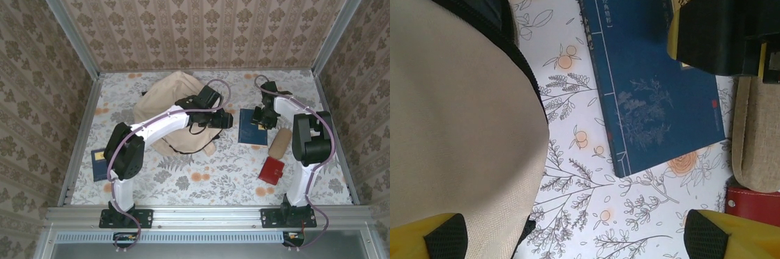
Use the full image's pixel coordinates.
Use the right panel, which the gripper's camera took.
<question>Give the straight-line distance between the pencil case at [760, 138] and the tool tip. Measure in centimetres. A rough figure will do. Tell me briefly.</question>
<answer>The pencil case at [760, 138] lies roughly 25 cm from the fingertips.</answer>
